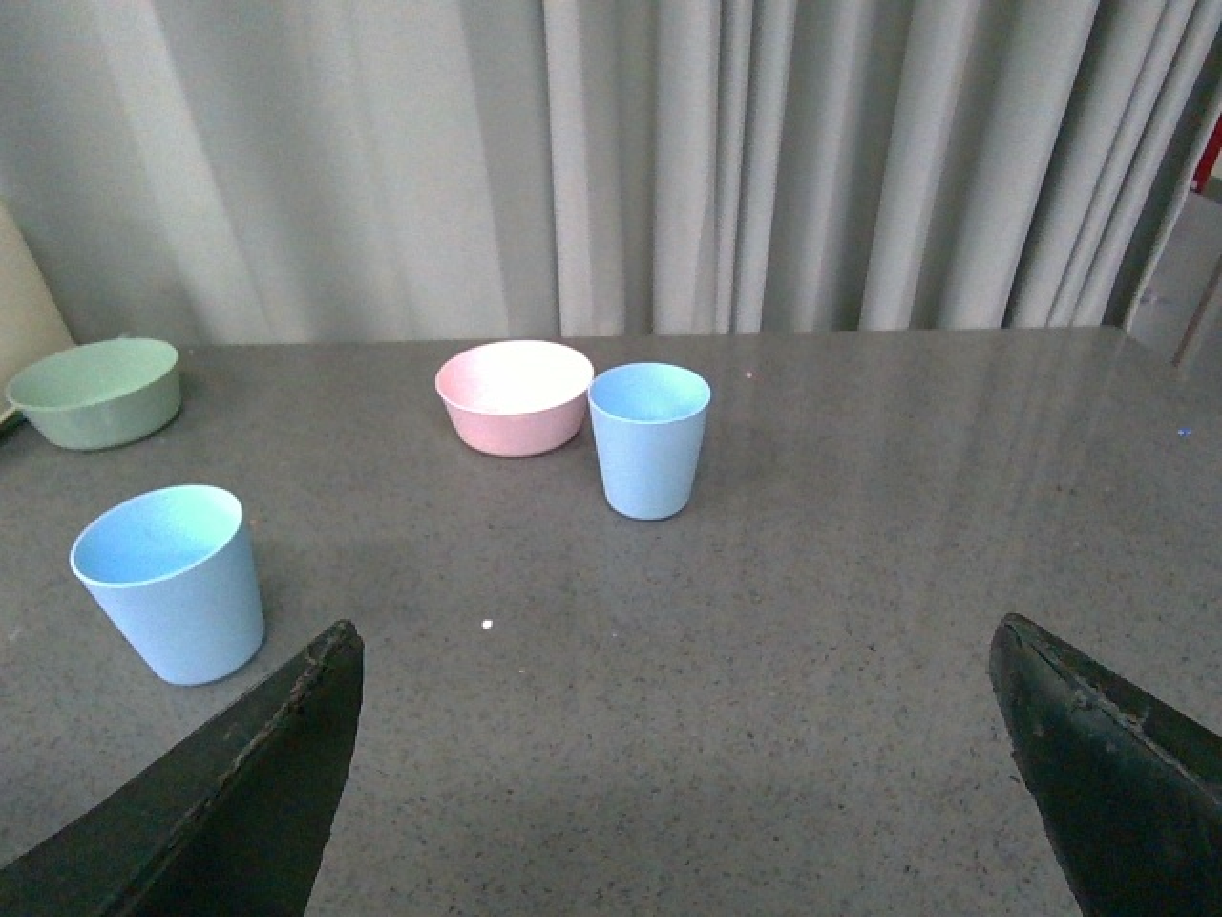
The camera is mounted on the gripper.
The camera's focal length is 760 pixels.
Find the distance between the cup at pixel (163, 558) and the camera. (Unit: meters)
The camera is 0.393 m from the cup at pixel (163, 558).

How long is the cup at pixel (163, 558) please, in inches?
Around 4.0 in long.

